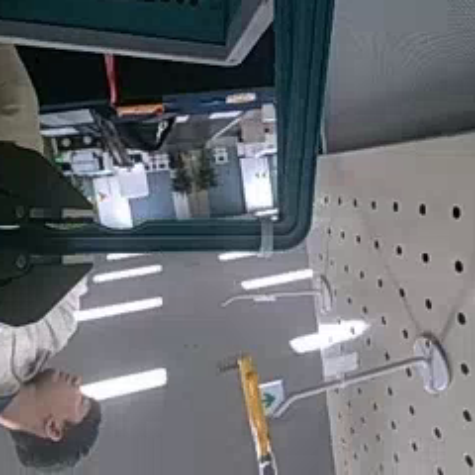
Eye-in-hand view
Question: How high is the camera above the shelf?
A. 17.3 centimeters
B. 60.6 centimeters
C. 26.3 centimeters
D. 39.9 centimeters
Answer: A.

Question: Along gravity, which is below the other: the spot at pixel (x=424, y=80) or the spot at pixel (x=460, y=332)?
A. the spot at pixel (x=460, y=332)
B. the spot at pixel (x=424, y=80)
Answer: B.

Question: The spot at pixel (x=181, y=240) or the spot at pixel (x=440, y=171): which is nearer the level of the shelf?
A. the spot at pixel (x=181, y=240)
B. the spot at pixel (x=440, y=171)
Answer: B.

